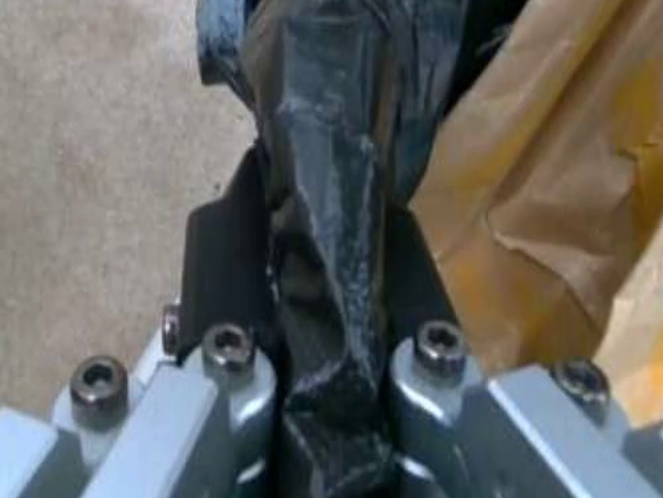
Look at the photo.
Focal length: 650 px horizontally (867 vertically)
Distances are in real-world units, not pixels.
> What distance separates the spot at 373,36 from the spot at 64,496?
2.7 in or so.
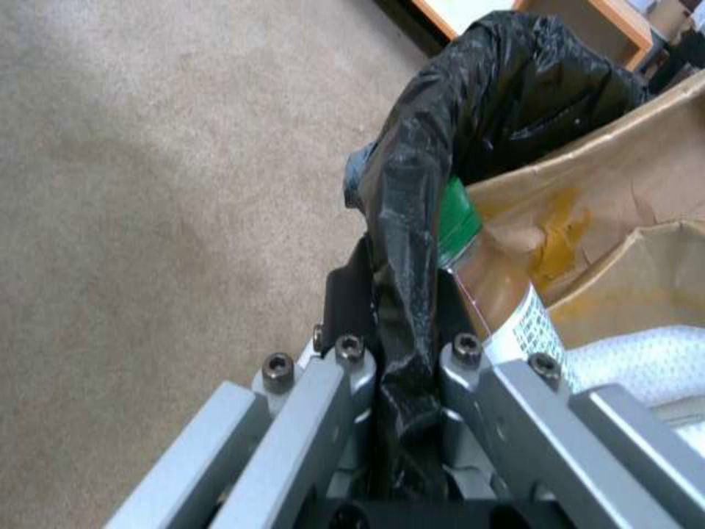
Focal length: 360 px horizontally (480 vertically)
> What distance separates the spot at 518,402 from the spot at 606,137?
4.1 in or so.
